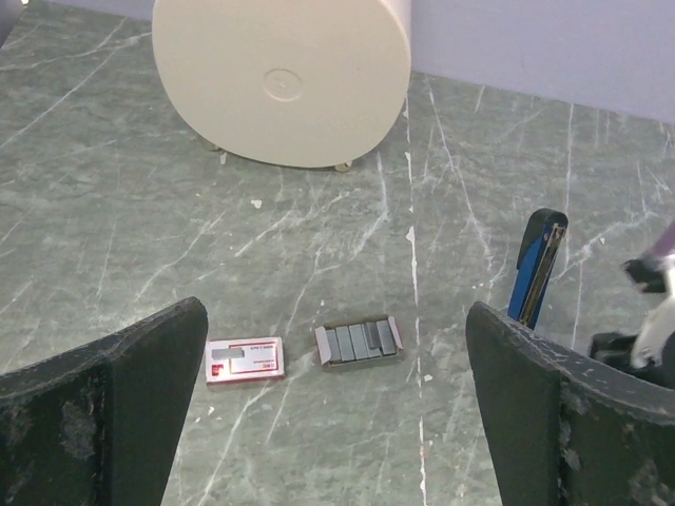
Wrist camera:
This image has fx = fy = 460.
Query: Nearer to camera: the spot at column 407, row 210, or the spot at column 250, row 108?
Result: spot at column 250, row 108
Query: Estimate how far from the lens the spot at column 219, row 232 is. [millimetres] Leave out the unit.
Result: 485
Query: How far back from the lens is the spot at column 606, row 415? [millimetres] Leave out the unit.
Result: 66
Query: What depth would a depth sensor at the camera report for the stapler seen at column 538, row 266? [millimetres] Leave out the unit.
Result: 409
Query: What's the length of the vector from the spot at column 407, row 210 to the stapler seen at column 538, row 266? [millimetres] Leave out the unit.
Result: 178
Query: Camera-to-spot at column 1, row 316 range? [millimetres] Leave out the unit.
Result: 407
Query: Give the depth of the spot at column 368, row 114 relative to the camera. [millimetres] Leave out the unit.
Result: 441
